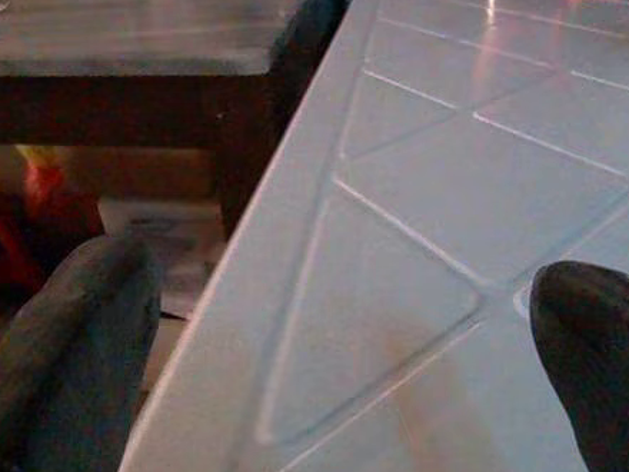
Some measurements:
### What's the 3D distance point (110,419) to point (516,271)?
0.154 m

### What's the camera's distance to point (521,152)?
0.275 m

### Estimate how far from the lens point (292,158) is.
0.283 m

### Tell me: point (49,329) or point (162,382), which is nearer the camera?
point (49,329)

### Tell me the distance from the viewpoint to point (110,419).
0.077 m

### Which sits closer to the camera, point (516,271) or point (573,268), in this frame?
point (573,268)

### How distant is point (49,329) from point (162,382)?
0.097 m

